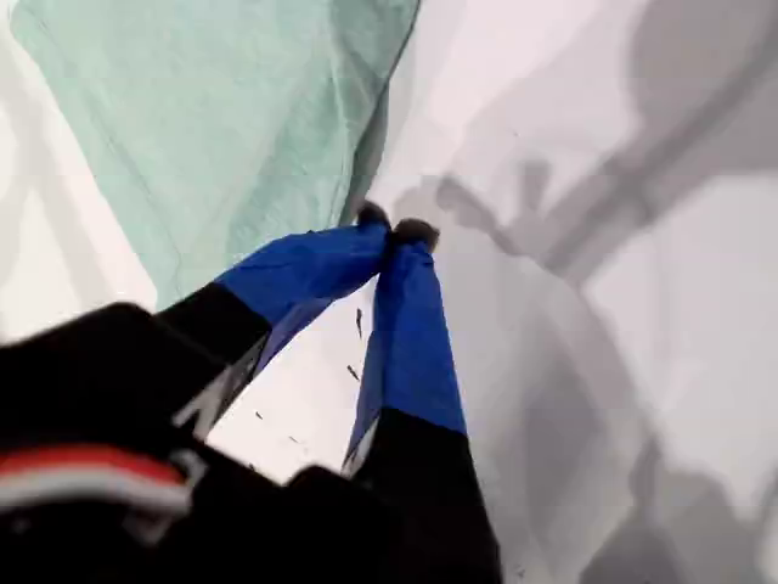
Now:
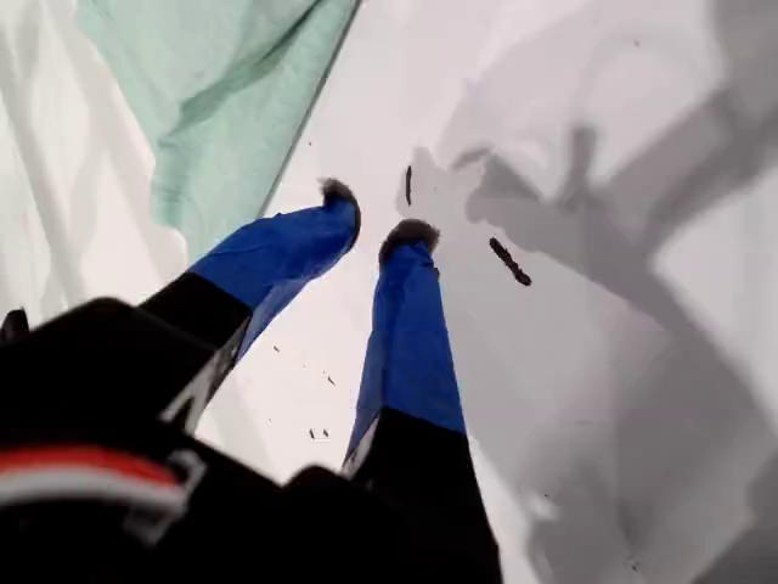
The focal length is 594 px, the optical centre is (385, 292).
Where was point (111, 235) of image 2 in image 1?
[34, 266]
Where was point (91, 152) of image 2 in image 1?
[18, 184]
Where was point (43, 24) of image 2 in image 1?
out of view
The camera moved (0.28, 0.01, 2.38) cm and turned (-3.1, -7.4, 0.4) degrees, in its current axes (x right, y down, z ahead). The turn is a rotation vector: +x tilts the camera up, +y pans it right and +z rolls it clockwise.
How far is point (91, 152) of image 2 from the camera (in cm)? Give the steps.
Same point in image 1: (18, 184)
Lens distortion: small
With the camera's turn undone = (18, 184) rotated by (3.1, 7.4, -0.4) degrees = (113, 161)
Disparity in x = 113 - 91 = 22 px
Pixels from centre = 113 - 385 = -272 px
Depth = (focal length · move right - pixels from centre · move ahead) / disparity = (594 · 0.28 - (-272) · 2.38) / 22 = (166.32 - (-647.36)) / 22 = 813.68 / 22 = 37.0 cm
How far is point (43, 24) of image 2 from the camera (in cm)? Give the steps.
Same point in image 1: out of view, so can't triangulate
Depth by eye ≈ 37.6 cm
